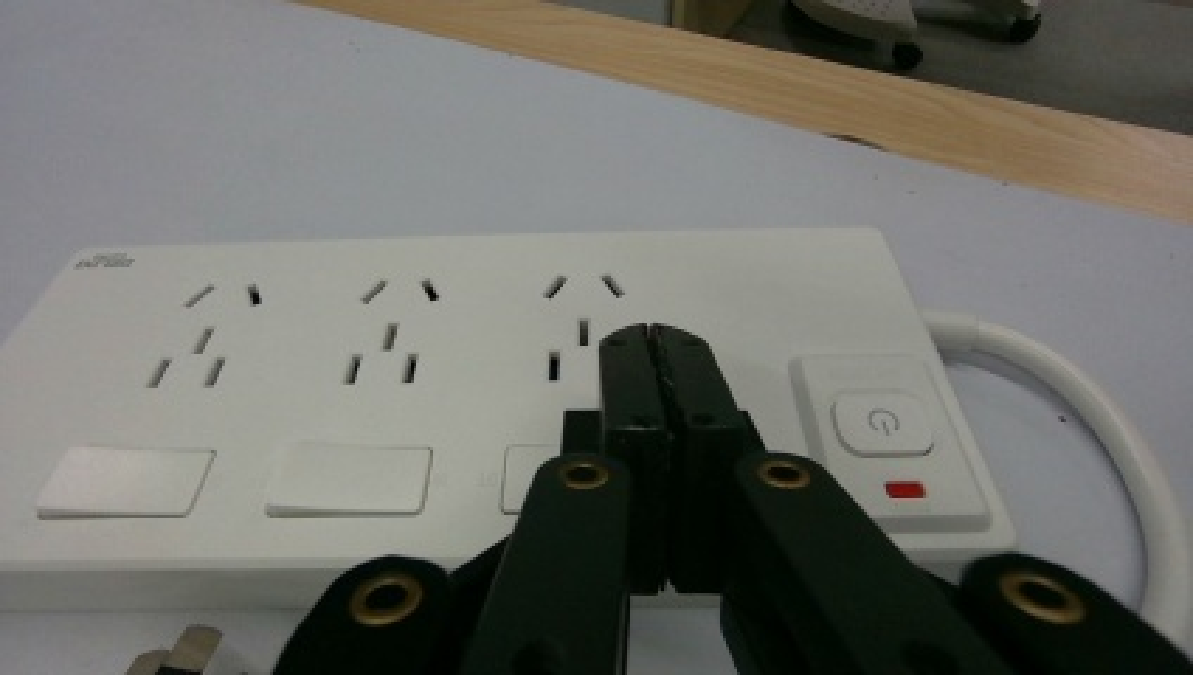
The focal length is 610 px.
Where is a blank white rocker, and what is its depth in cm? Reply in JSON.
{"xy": [347, 479], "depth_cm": 11.6}
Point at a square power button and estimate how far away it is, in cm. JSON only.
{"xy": [884, 423], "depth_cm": 11.8}
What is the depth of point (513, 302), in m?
0.144
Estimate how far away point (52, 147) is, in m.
0.240
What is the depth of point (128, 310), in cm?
14.7
